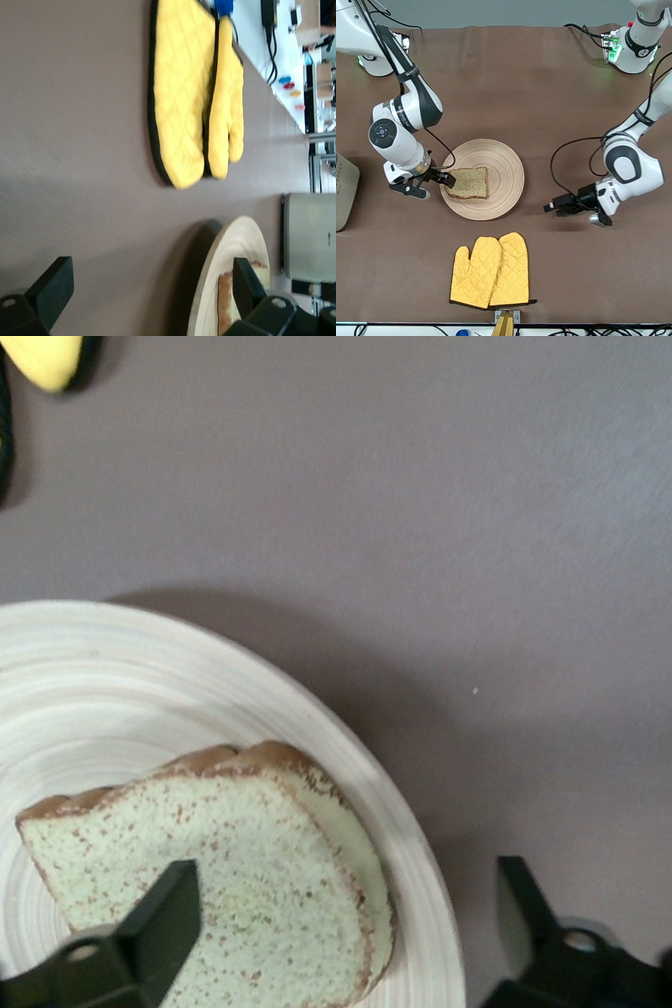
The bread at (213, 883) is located 59 millimetres from the end effector's fingertips.
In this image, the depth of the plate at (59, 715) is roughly 213 millimetres.
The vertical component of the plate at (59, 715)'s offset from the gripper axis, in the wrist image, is 38 millimetres up.
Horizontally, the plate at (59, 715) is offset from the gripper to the left.
